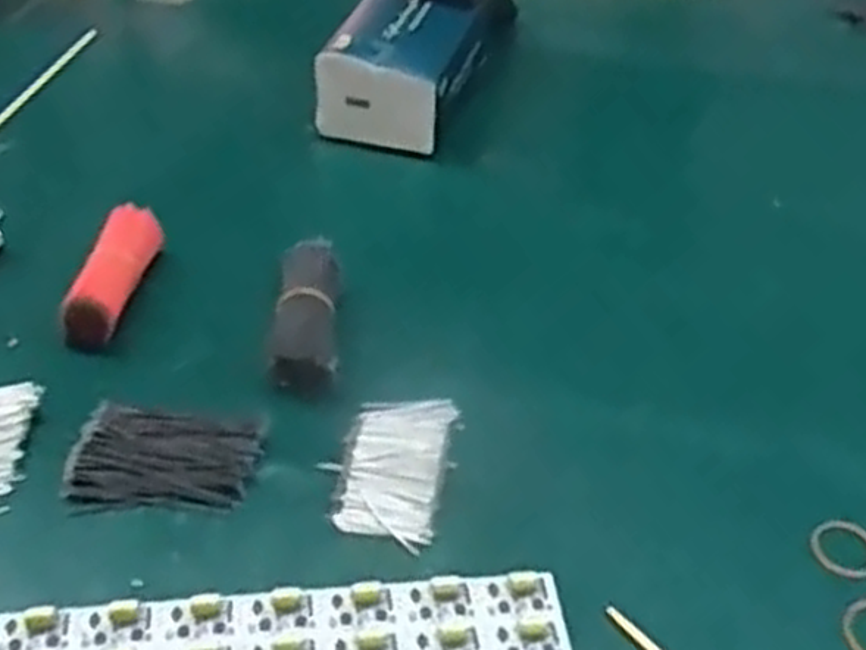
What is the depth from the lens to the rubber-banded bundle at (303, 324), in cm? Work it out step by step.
Edge pixels: (309, 238), (303, 391)
Actual size across the view ~ 8.4 cm
Size in pixels = sqrt((309 - 303)**2 + (391 - 238)**2) = 153 px
Focal length ~ 1100 px
Distance = focal length * actual size / size in pixels = 1100 * 8.4 / 153 = 60.4 cm
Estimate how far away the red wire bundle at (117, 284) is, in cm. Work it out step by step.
Edge pixels: (147, 208), (73, 348)
Actual size across the view ~ 9.2 cm
Size in pixels = sqrt((147 - 73)**2 + (348 - 208)**2) = 158 px
Distance = focal length * actual size / size in pixels = 1100 * 9.2 / 158 = 64.1 cm
